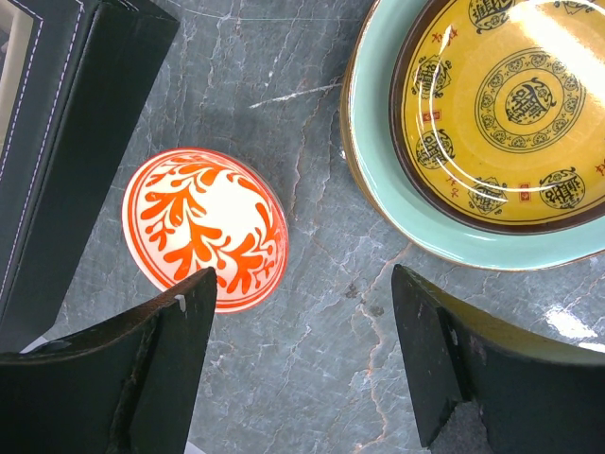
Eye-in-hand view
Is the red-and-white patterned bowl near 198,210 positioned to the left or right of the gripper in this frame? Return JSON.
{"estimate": "left"}
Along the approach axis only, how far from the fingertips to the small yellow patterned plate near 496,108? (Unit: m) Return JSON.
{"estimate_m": 0.102}
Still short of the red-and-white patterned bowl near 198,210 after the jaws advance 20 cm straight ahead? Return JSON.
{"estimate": false}
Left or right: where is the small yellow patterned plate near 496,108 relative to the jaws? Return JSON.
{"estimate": "right"}
